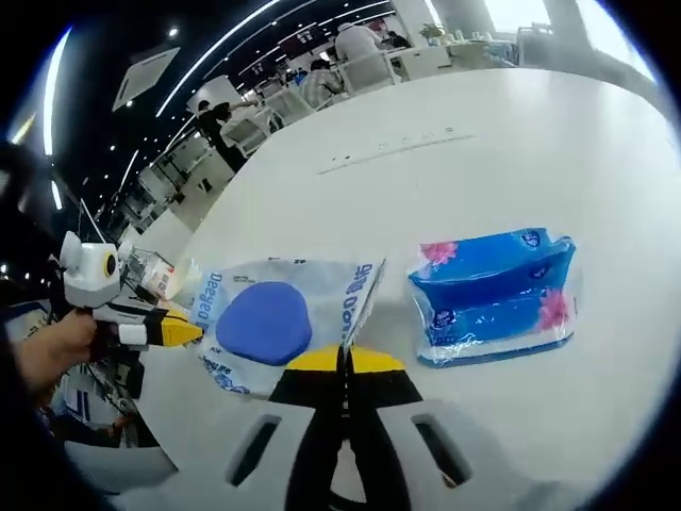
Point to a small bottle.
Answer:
(160, 277)

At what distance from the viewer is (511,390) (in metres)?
0.10

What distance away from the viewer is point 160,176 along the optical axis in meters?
3.96

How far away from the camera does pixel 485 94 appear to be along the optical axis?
0.37m

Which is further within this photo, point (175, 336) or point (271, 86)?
point (271, 86)

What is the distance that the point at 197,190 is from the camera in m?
4.17

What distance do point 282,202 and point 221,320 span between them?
267mm

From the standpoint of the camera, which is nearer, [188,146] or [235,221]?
[235,221]

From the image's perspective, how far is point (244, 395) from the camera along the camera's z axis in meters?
0.19

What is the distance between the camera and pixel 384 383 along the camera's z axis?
0.250 ft

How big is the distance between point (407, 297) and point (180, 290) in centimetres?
26.7

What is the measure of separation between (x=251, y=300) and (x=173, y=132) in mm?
6307

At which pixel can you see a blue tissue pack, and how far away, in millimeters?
(495, 296), 135 millimeters

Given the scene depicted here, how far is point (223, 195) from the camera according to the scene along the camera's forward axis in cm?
65.2

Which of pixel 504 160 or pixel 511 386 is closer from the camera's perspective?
pixel 511 386

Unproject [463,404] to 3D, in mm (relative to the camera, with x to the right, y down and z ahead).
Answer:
(82, 105, 112)

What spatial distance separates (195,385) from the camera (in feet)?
0.72

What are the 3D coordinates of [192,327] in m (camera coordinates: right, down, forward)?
(-0.155, 0.077, 0.181)

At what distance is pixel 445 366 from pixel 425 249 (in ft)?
0.34
